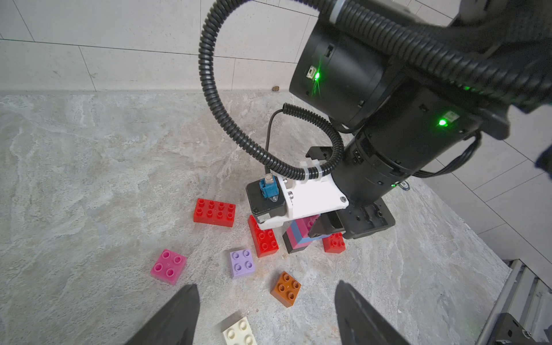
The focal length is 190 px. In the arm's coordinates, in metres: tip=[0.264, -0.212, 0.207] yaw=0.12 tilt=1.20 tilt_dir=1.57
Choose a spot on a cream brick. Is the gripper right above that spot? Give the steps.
Cream brick: pixel (240, 331)
Going straight down, the gripper lands at: (225, 329)
Gap right in the picture ≈ 0.018 m
Gap up in the picture ≈ -0.001 m
Picture right, in the arm's axes = (cos(yaw), sin(yaw)) = (cos(0.12), sin(0.12)) = (0.993, 0.120)
Picture up, in the arm's axes = (-sin(yaw), cos(yaw)) = (-0.120, 0.993)
Move = gap right × picture right + gap up × picture up = 0.018 × (0.993, 0.120) + (-0.001) × (-0.120, 0.993) = (0.018, 0.001) m
Goal = tip + move = (0.264, -0.212) + (0.018, 0.001) = (0.282, -0.211) m
Length of the move = √(0.018² + 0.001²) = 0.018 m
Lined up (within 0.02 m)? 0.018 < 0.02, so yes
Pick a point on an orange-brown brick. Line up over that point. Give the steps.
Orange-brown brick: pixel (285, 288)
Going straight down, the gripper lands at: (225, 329)
Gap right in the picture ≈ 0.077 m
Gap up in the picture ≈ 0.045 m
Picture right, in the arm's axes = (cos(yaw), sin(yaw)) = (cos(0.12), sin(0.12)) = (0.993, 0.120)
Picture up, in the arm's axes = (-sin(yaw), cos(yaw)) = (-0.120, 0.993)
Move = gap right × picture right + gap up × picture up = 0.077 × (0.993, 0.120) + 0.045 × (-0.120, 0.993) = (0.071, 0.054) m
Goal = tip + move = (0.264, -0.212) + (0.071, 0.054) = (0.335, -0.158) m
Length of the move = √(0.071² + 0.054²) = 0.089 m
Lined up to begin with (within 0.02 m)? 0.089 ≥ 0.02, so no
